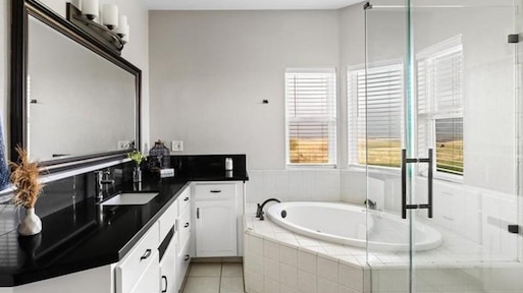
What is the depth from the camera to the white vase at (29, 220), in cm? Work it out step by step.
Opposite edges: (30, 207), (30, 236)
Real span parallel to the image plane ≈ 11.6 cm
Apparent span = 236 − 207 = 29 px
Focal length ≈ 330 px
Distance from the camera = focal length × real span ÷ apparent span = 330 × 11.6 ÷ 29 = 132.0 cm
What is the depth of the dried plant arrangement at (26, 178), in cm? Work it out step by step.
Opposite edges: (20, 146), (30, 208)
Real span parallel to the image plane ≈ 24.8 cm
Apparent span = √((30 − 20)² + (208 − 146)²) = 63 px
Distance from the camera = focal length × real span ÷ apparent span = 330 × 24.8 ÷ 63 = 129.9 cm
